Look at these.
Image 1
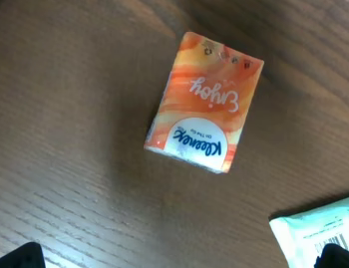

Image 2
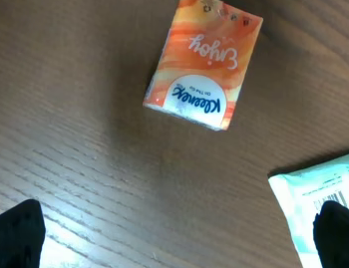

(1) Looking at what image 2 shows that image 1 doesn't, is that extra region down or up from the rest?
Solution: Down.
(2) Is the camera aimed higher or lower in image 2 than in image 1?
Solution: Lower.
